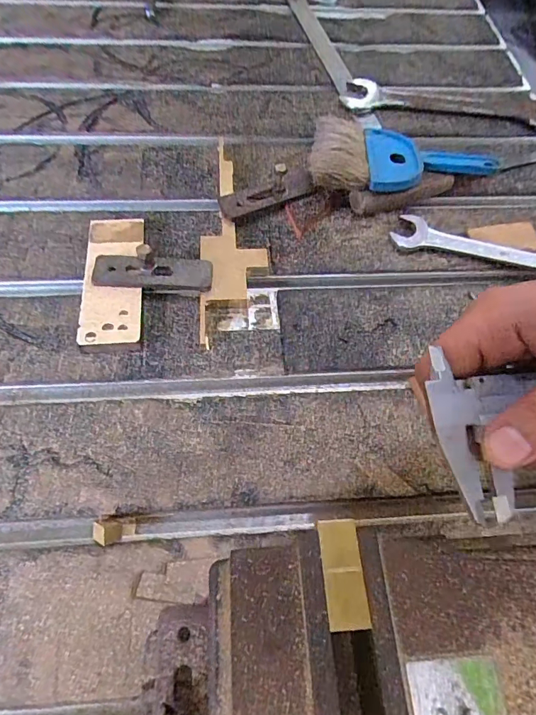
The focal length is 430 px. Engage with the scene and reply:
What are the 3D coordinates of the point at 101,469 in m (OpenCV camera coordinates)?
(-0.116, 0.077, 0.299)

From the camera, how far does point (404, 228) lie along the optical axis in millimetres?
422

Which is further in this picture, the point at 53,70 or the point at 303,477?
the point at 53,70

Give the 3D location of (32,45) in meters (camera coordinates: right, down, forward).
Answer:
(-0.296, -0.392, 0.541)

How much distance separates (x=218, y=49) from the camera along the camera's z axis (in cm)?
57.2

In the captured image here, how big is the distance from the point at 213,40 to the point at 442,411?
0.619 m

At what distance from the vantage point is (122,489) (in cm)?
29.3

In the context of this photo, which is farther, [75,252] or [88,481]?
[75,252]

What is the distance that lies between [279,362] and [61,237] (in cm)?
23.3

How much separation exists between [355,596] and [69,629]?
0.183m

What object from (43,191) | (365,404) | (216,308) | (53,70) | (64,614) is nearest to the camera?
(64,614)

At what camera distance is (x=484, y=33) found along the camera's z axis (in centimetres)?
62.6

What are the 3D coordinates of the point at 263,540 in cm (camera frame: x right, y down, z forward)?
(-0.3, 12.0, 28.3)

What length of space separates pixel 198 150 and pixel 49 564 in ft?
1.334

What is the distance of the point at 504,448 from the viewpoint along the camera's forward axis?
17.0cm

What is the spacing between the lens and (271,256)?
1.310 ft

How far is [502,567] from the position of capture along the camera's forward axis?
18.6 cm

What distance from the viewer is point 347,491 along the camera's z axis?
11.85 inches

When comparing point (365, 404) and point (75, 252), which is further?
point (75, 252)

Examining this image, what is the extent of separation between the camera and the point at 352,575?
0.178 meters

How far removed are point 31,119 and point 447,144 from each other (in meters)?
0.469

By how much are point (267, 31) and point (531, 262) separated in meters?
0.472

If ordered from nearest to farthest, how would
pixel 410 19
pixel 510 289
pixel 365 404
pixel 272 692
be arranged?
pixel 272 692
pixel 510 289
pixel 365 404
pixel 410 19
